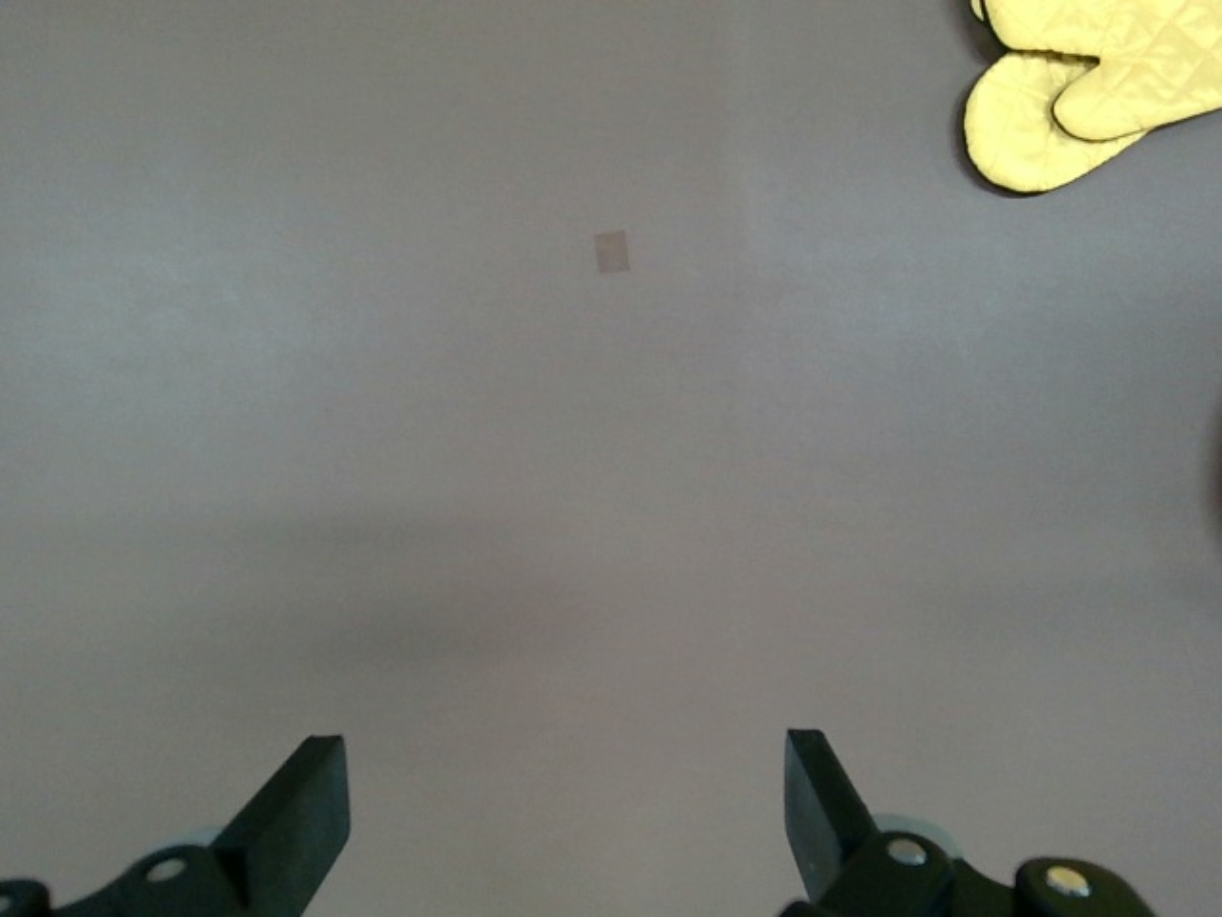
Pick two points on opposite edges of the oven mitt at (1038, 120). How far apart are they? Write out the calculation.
Real size ≈ 9.9 cm
Opposite edges: (998, 61), (1077, 176)
Apparent size = √((1077 - 998)² + (176 - 61)²) = 140 px
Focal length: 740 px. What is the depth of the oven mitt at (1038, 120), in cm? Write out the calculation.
Distance from the camera = focal length × real size / apparent size = 740 × 9.9 / 140 = 52.3 cm
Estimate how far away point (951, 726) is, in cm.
58.7
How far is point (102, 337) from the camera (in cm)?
57.1
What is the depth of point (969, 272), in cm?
54.6
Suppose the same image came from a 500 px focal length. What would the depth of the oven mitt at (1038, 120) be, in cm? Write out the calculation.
Distance from the camera = focal length × real size / apparent size = 500 × 9.9 / 140 = 35.4 cm
